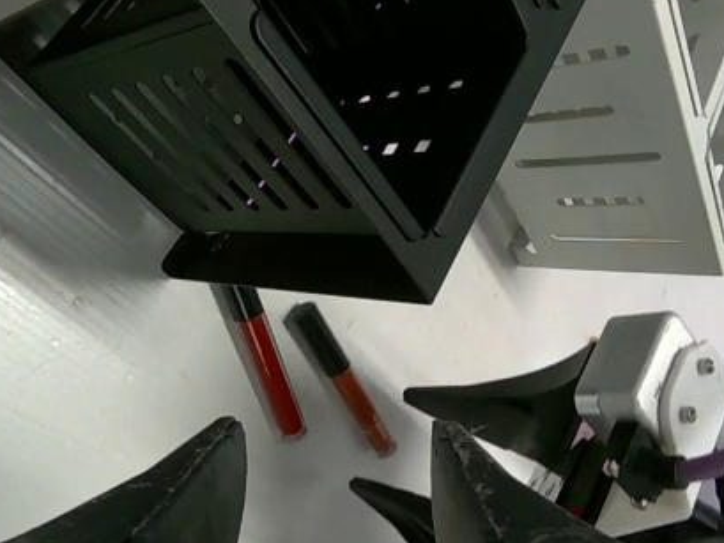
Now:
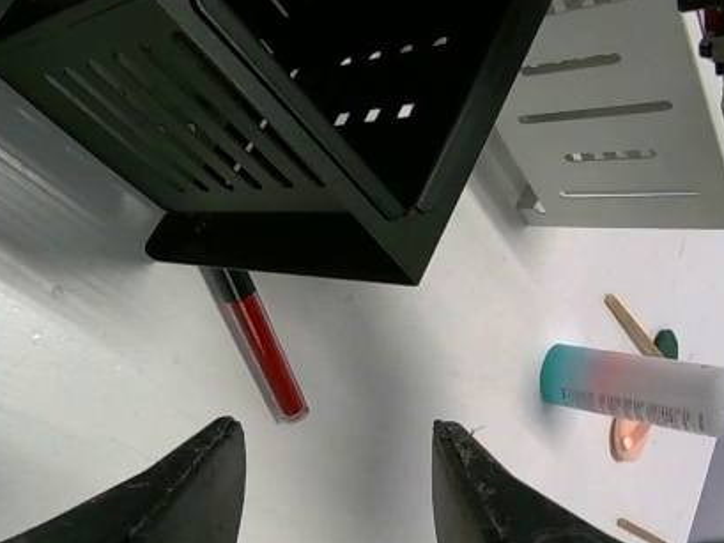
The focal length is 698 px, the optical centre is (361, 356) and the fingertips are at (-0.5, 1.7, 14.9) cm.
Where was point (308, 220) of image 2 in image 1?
[326, 240]
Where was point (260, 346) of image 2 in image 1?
[265, 365]
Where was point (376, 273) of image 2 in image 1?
[390, 292]
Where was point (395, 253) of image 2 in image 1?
[414, 273]
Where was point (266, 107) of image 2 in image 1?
[309, 129]
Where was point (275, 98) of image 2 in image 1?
[317, 122]
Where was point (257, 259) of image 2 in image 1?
[272, 276]
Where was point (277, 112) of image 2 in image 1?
[317, 134]
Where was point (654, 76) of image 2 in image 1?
[644, 129]
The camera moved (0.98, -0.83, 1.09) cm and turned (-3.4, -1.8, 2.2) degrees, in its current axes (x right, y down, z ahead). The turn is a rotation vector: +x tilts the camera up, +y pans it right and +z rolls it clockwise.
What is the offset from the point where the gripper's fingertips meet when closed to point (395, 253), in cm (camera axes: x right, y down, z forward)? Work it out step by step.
In image 1: (414, 273)
Lens distortion: small
Corrected for the turn = (414, 273) rotated by (3.4, 1.8, -2.2) degrees = (433, 228)
Disparity in x = 433 - 395 = 38 px
Pixels from centre = 433 - 361 = 72 px
Depth = (focal length * move right - pixels from centre * move ahead) / disparity = (698 * 0.98 - 72 * 1.09) / 38 = (684.04 - 78.48) / 38 = 605.56 / 38 = 15.9 cm
Right of the camera = (x - centre x) * depth / focal length = (395 - 361) * 15.9 / 698 = 0.8 cm
Down from the camera = (y - centre y) * depth / focal length = (253 - 356) * 15.9 / 698 = -2.3 cm
From the fingertips = (right, down, depth) - fingertips = (0.8, -2.3, 15.9) - (-0.5, 1.7, 14.9) = (1.3, -4.0, 1.0) cm
If I closed now, would that point be between the fingertips? no
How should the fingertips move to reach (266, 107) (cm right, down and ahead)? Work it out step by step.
In image 1: (309, 129)
Lens distortion: small
Corrected for the turn = (309, 129) rotated by (3.4, 1.8, -2.2) degrees = (320, 85)
Disparity in x = 320 - 266 = 54 px
Pixels from centre = 320 - 361 = -41 px
Depth = (focal length * move right - pixels from centre * move ahead) / disparity = (698 * 0.98 - (-41) * 1.09) / 54 = (684.04 - (-44.69)) / 54 = 728.73 / 54 = 13.5 cm
Right of the camera = (x - centre x) * depth / focal length = (266 - 361) * 13.5 / 698 = -1.8 cm
Down from the camera = (y - centre y) * depth / focal length = (107 - 356) * 13.5 / 698 = -4.8 cm
From the fingertips = (right, down, depth) - fingertips = (-1.8, -4.8, 13.5) - (-0.5, 1.7, 14.9) = (-1.3, -6.5, -1.4) cm
If I closed now, would that point be between the fingertips? no
